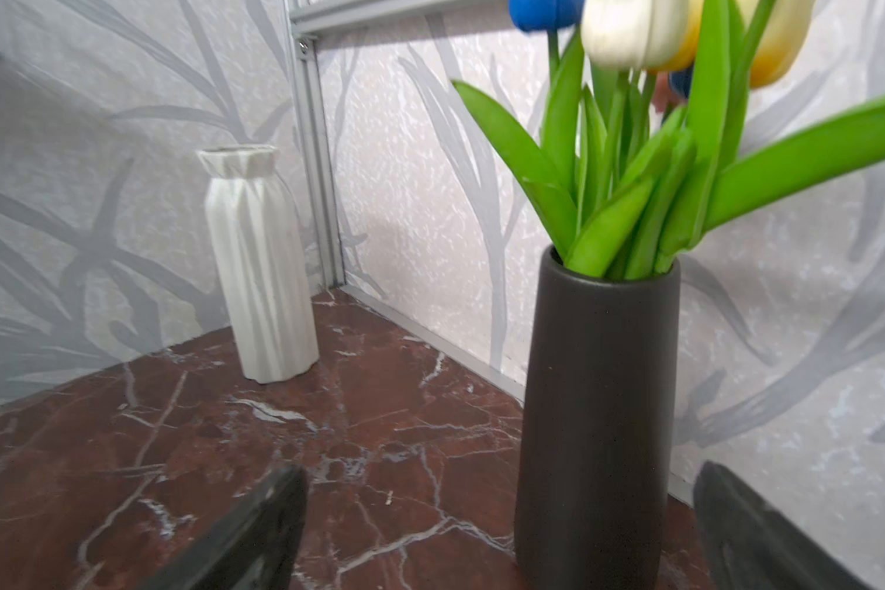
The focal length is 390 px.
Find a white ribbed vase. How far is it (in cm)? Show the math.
Location: (251, 215)
Opposite edges: (237, 147), (284, 379)
Size in the image = sqrt((284 - 237)^2 + (379 - 147)^2) = 237 px
True size: about 24.0 cm
Depth = focal length * true size / size in the image = 390 * 24.0 / 237 = 39.5 cm
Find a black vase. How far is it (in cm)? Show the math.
Location: (598, 420)
Opposite edges: (523, 423), (671, 436)
Size in the image = sqrt((671 - 523)^2 + (436 - 423)^2) = 149 px
True size: about 8.2 cm
Depth = focal length * true size / size in the image = 390 * 8.2 / 149 = 21.5 cm
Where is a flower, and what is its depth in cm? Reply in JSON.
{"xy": [636, 3], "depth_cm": 12.9}
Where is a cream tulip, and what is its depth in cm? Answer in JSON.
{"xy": [788, 25], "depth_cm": 13.3}
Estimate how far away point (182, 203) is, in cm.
56.5
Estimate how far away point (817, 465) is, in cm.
28.7
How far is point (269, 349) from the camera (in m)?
0.44
